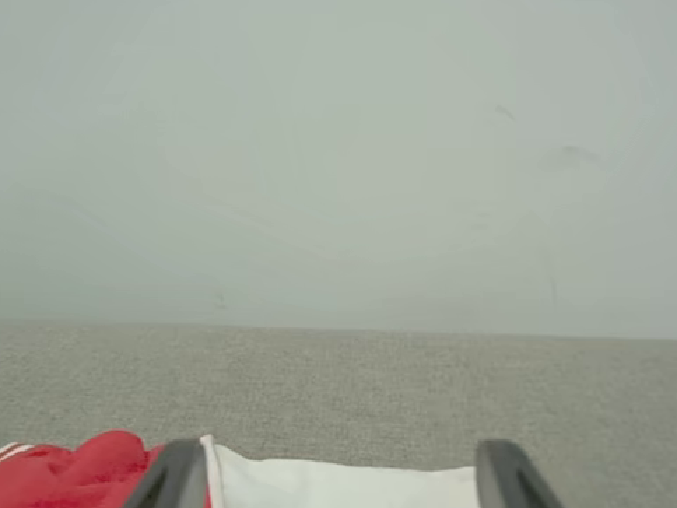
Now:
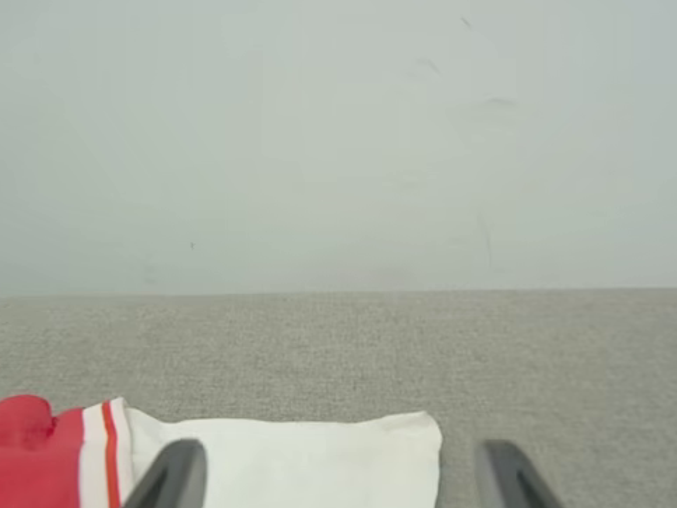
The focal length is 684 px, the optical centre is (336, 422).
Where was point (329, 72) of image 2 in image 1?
[408, 117]
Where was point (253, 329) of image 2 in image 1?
[330, 369]
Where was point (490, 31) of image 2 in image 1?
[568, 83]
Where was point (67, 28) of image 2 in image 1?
[162, 68]
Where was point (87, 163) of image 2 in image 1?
[171, 194]
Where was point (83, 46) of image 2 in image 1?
[175, 86]
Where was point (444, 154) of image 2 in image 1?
[515, 199]
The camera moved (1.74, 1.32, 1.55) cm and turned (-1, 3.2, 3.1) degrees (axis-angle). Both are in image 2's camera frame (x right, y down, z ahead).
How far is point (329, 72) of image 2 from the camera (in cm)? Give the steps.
Match in image 1: (408, 117)
Lens distortion: small
Without the rotation = (408, 117) rotated by (1, -3.2, -3.1) degrees = (353, 101)
Shift in y = 101 - 72 = 29 px
Pixels from centre = 101 - 422 = -321 px
Depth = (focal length * move down - pixels from centre * move ahead) / shift = (684 * 1.32 - (-321) * 1.55) / 29 = (902.88 - (-497.55)) / 29 = 1400.43 / 29 = 48.3 cm
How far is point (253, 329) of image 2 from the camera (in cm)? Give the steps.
Match in image 1: (330, 369)
Lens distortion: small
Without the rotation = (330, 369) rotated by (1, -3.2, -3.1) degrees = (289, 358)
Shift in x = 289 - 253 = 36 px
Pixels from centre = 289 - 336 = -47 px
Depth = (focal length * move right - pixels from centre * move ahead) / shift = (684 * 1.74 - (-47) * 1.55) / 36 = (1190.16 - (-72.85)) / 36 = 1263.01 / 36 = 35.1 cm
